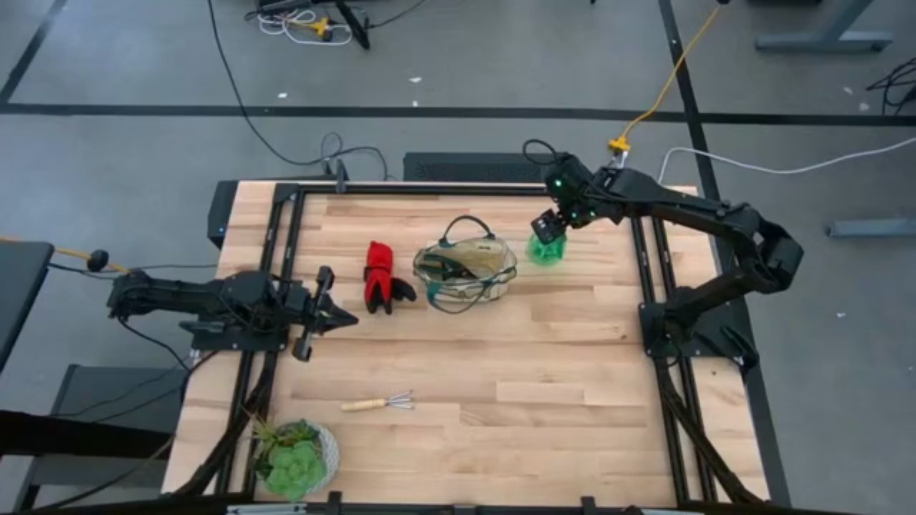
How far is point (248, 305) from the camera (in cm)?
79.8
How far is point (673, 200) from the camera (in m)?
0.716
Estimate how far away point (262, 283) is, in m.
0.793
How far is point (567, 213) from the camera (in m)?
0.903
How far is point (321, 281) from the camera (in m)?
0.868
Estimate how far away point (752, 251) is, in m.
0.662
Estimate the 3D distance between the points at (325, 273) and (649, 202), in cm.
59.0
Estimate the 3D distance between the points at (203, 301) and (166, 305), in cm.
12.7
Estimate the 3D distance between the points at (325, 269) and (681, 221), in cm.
63.3
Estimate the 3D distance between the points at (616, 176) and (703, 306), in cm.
31.3
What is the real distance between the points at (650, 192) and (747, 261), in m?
0.173
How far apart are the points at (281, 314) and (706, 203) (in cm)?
74.6
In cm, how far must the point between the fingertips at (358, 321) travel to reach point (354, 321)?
0.9
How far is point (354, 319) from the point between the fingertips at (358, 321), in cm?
1.0
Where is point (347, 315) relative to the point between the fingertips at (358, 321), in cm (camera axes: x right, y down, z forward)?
-2.1, -1.2, -0.5
